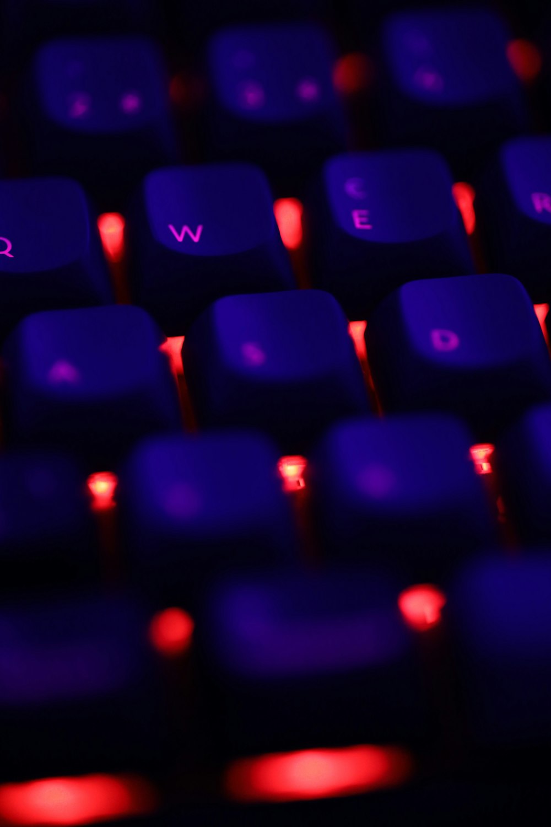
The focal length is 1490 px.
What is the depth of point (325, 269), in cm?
17.3
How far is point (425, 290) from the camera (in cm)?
16.7
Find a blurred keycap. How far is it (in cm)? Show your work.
Pixel: (312, 661)
Endpoints: (201, 638), (420, 685)
Span in the image = √((420 - 201)² + (685 - 638)²) = 224 px
Actual span ≈ 2.2 cm
Depth = focal length · actual span / span in the image = 1490 · 2.2 / 224 = 14.6 cm
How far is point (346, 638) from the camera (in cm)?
14.4
